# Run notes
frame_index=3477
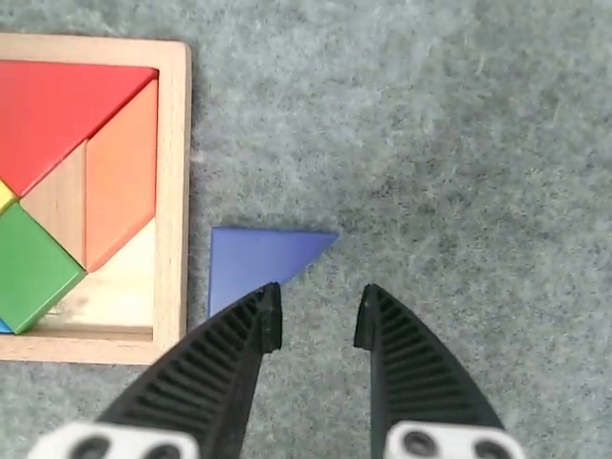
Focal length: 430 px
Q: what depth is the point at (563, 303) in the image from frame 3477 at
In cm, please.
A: 17.5 centimetres
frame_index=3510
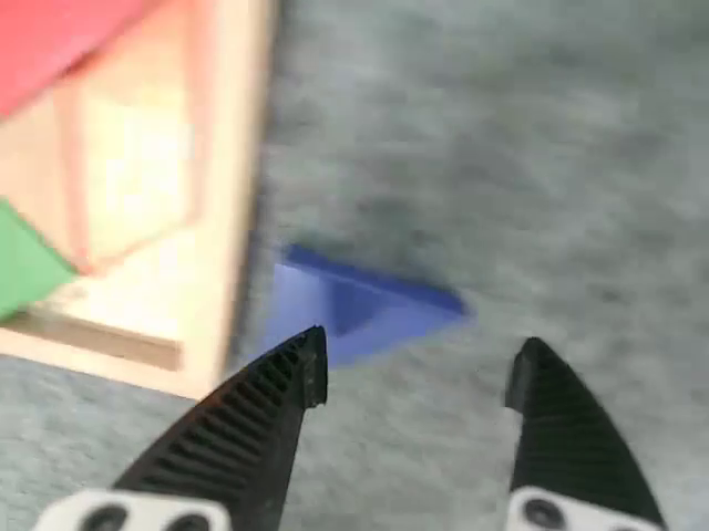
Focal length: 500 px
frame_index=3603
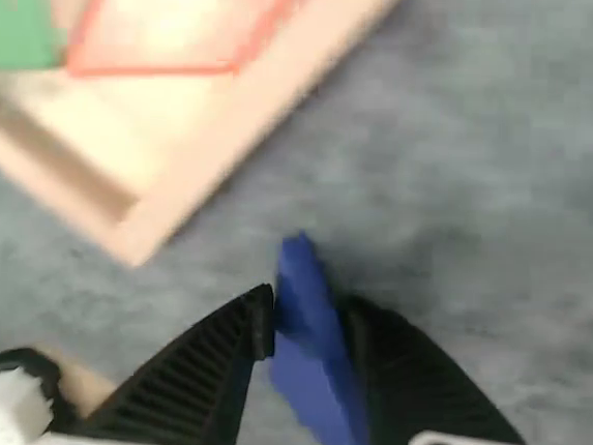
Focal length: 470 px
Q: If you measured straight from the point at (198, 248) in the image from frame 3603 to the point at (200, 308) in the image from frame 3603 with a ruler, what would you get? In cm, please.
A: 2.1 centimetres
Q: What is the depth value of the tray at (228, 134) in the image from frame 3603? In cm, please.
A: 9.5 centimetres
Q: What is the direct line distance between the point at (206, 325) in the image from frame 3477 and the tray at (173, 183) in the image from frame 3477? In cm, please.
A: 7.3 centimetres
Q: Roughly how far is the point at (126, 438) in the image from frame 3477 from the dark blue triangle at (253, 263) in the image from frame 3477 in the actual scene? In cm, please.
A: 9.4 centimetres
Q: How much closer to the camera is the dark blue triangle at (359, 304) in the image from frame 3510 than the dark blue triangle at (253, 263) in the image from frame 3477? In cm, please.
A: 3.9 centimetres
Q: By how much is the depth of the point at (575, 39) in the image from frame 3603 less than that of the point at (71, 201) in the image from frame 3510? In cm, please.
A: 3.8 centimetres
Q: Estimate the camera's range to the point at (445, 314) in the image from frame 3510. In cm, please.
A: 12.3 centimetres
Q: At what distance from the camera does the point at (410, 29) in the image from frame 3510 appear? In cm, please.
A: 9.8 centimetres
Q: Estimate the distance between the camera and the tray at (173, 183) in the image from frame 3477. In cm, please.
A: 16.0 centimetres
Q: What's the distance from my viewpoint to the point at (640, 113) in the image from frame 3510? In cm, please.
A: 10.3 centimetres
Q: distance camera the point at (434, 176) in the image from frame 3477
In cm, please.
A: 17.0 centimetres
